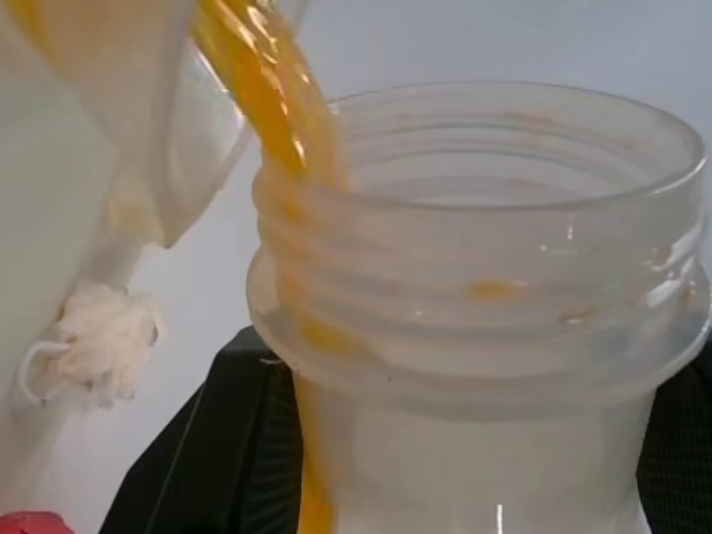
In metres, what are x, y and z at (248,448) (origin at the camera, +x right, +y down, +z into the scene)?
(-0.011, 0.018, 0.064)

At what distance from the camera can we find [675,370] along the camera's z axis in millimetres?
73

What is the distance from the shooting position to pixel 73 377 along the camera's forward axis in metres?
0.521

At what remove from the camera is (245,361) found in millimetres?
78

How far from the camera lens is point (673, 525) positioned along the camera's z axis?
73mm

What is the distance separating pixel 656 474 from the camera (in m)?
0.077

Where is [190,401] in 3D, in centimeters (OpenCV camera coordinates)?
(-1.9, 1.6, 7.5)

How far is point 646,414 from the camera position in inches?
3.00

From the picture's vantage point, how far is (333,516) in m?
0.086

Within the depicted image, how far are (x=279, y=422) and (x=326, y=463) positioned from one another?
12 millimetres

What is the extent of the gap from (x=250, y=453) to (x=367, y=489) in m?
0.023

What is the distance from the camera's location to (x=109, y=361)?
1.744 ft

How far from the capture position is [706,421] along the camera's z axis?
69mm

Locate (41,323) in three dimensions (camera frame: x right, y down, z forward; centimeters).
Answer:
(-23.4, 4.3, 48.4)
